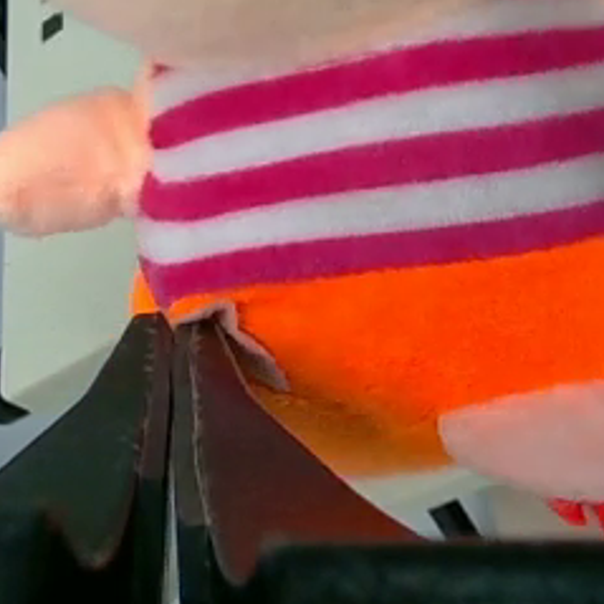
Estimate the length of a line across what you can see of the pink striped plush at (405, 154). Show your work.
Physical size ≈ 3.0 cm
Endpoints: (378, 52), (435, 264)
Size in the image = √((435 − 378)² + (264 − 52)²) = 220 px
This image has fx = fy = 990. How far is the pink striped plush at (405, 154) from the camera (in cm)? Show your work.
Distance = focal length × physical size ÷ size in the image = 990 × 3.0 ÷ 220 = 13.5 cm
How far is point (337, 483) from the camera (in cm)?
8.1
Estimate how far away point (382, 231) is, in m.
0.129
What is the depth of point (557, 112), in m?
0.127
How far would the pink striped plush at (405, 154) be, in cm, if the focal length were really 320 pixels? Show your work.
Distance = focal length × physical size ÷ size in the image = 320 × 3.0 ÷ 220 = 4.4 cm
